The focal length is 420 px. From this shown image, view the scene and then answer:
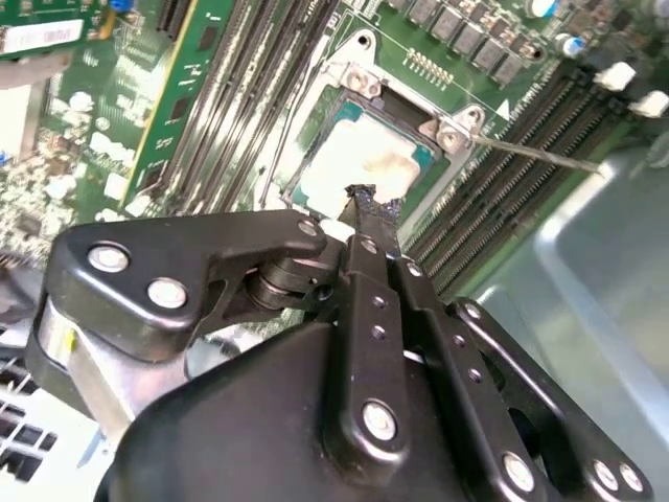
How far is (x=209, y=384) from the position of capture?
0.204 feet

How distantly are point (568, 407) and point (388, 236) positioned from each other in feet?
0.238

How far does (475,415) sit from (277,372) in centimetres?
3.5

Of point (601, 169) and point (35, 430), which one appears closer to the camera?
point (601, 169)

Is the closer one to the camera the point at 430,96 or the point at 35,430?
the point at 430,96

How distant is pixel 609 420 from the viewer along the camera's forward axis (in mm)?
134

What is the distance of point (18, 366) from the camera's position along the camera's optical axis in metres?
0.246

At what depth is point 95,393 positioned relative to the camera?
6.7 cm

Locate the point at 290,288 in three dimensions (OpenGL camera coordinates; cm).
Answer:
(-1.1, -1.0, -11.0)

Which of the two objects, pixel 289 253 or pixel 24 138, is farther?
pixel 24 138

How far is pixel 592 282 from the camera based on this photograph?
0.547ft

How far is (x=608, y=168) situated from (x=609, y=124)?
21 millimetres

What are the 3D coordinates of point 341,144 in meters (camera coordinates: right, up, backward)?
(0.004, 0.044, -0.178)

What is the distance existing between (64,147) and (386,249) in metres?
0.158

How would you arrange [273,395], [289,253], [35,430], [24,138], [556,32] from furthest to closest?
[35,430], [24,138], [556,32], [289,253], [273,395]

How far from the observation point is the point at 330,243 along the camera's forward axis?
126 millimetres

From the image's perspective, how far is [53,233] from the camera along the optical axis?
217 mm

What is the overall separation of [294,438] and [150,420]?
0.020 m

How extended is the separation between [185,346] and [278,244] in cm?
3.6

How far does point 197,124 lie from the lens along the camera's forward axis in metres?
0.179

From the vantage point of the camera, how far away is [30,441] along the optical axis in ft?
0.731

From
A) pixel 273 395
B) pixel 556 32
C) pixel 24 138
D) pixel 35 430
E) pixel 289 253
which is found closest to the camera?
pixel 273 395

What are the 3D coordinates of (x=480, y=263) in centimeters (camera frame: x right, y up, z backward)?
(7.6, -0.7, -21.5)
